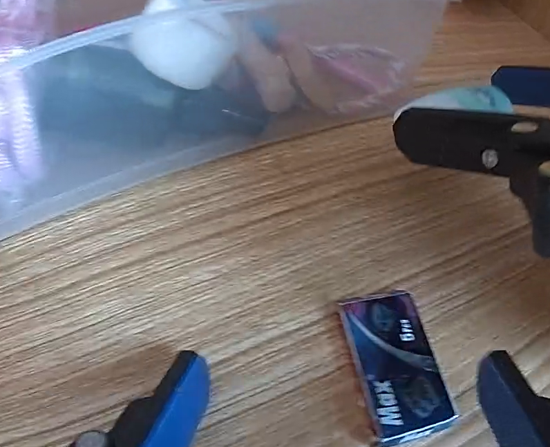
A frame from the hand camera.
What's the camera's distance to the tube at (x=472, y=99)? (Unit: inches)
5.9in
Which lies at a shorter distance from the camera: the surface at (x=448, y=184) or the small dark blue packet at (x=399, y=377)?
the small dark blue packet at (x=399, y=377)
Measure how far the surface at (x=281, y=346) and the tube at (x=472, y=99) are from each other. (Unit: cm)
11.9cm
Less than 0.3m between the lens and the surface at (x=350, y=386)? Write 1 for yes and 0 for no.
1
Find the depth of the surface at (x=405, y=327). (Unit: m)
0.136m
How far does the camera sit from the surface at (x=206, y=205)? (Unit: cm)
17.0cm
